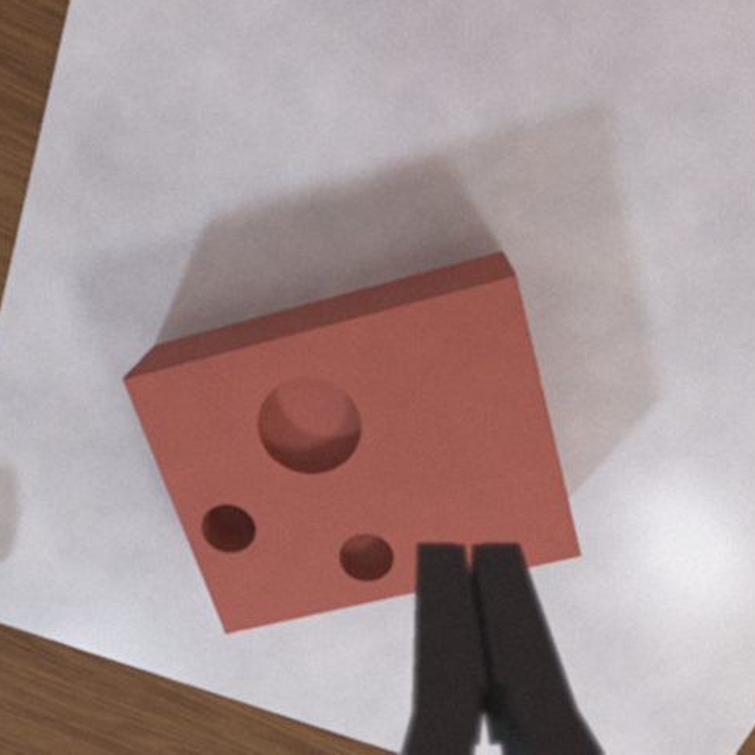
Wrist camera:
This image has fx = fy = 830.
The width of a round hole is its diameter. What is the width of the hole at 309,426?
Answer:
~3.6 centimetres
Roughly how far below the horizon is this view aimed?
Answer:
~70 deg
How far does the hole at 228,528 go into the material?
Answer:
~1.7 centimetres
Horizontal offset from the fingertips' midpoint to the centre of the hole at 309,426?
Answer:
~6.1 centimetres
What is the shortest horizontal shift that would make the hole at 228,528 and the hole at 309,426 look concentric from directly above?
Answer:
~5.1 centimetres
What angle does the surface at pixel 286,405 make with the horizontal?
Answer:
~0 deg
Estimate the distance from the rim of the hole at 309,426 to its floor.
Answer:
~0.8 centimetres
